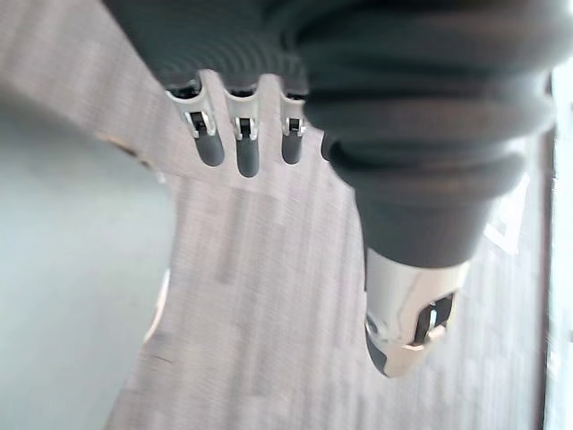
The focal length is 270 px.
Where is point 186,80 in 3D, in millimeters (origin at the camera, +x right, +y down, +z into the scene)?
(-40, -52, 101)

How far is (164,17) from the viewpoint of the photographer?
0.226ft

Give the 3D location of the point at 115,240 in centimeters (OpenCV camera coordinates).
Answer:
(-5.5, 0.6, 8.3)

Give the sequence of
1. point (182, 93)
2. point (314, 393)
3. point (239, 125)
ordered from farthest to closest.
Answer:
point (314, 393) → point (239, 125) → point (182, 93)

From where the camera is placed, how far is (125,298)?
0.293 feet

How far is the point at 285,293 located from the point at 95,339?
625mm

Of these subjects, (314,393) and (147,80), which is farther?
(314,393)

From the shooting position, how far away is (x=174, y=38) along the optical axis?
0.242 ft

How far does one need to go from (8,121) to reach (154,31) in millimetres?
42

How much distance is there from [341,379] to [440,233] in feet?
2.71

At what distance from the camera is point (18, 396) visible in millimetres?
63

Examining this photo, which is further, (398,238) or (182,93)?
(182,93)

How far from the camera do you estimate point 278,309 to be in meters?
0.68

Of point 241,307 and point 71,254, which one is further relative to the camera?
point 241,307

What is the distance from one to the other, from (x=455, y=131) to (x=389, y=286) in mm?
52

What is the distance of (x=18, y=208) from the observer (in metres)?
0.06

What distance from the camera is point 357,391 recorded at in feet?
2.60

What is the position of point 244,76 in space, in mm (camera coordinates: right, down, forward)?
(-16, -47, 88)

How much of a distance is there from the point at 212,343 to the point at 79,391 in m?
0.56

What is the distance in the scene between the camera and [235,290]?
61.8 cm

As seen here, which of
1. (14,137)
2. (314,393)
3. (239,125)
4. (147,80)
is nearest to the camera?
(14,137)

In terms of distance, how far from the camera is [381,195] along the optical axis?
0.07 meters

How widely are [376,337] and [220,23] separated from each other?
11.5 centimetres
